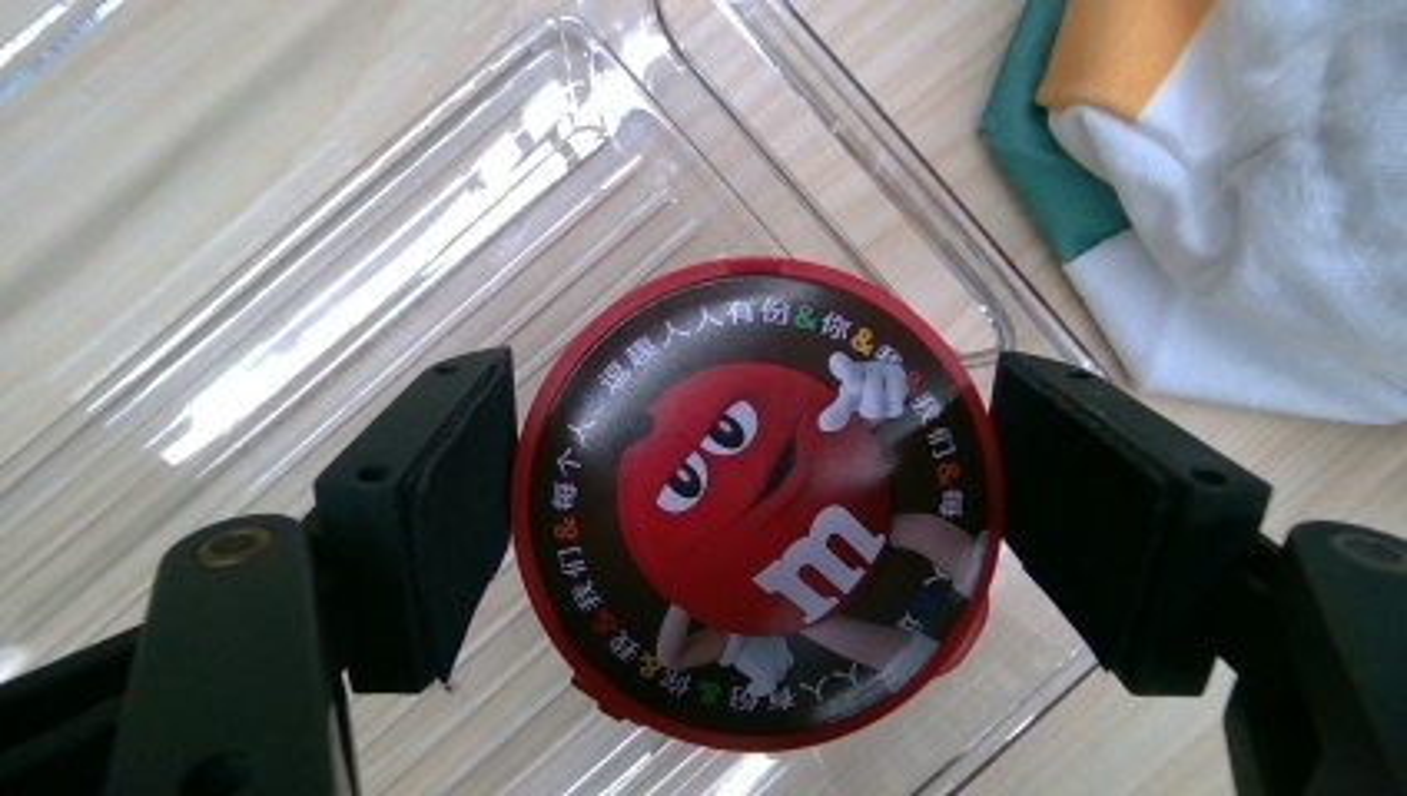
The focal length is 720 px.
<question>Check whether the round red candy tin measures more than 10 centimetres from side to side. Return a boolean.</question>
<answer>false</answer>
